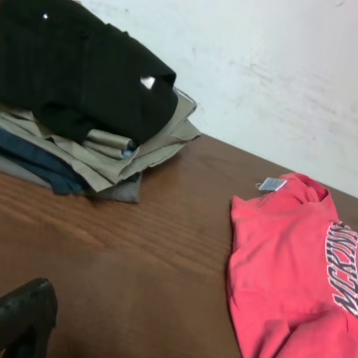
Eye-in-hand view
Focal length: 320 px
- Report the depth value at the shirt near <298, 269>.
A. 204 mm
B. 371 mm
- B
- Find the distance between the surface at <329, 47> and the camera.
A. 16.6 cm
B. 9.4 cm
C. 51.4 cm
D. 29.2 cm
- C
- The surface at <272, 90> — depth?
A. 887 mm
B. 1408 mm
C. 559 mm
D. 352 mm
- C
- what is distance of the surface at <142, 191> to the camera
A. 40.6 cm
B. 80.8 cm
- A
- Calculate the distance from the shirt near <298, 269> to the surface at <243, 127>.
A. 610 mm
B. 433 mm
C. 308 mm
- C
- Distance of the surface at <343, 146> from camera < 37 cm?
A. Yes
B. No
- B
